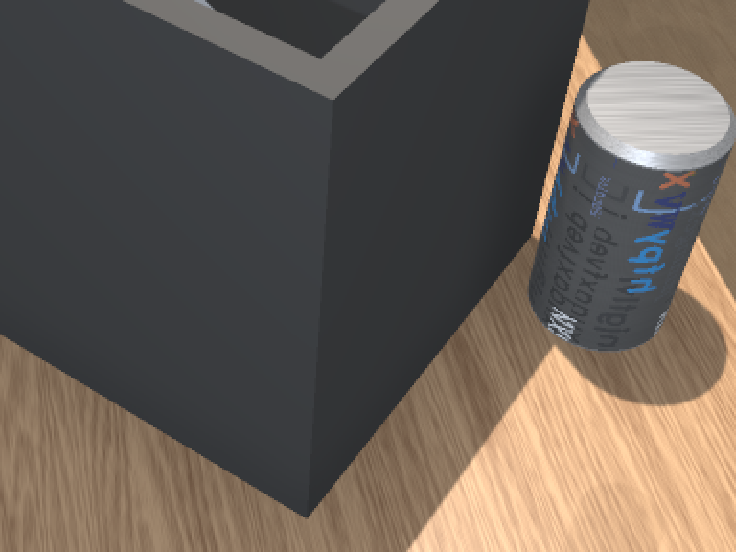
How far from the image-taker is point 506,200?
0.547 meters

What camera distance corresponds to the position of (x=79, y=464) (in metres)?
0.511

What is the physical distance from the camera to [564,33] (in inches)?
19.93

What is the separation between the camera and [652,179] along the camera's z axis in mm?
487

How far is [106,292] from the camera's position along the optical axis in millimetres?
476

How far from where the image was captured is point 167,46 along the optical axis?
364mm
